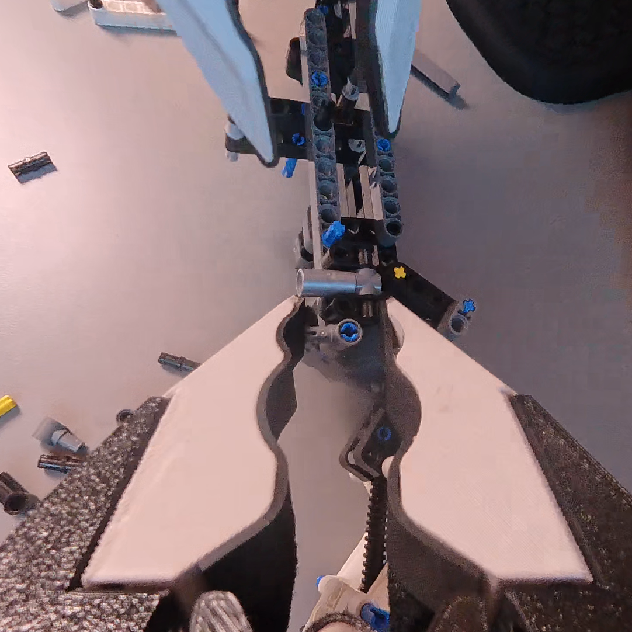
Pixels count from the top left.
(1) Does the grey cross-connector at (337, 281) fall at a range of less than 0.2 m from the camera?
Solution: yes
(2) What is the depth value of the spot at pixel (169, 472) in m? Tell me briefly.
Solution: About 0.079 m.
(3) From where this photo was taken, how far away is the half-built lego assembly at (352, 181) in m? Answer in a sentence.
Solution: It's 0.157 m away.
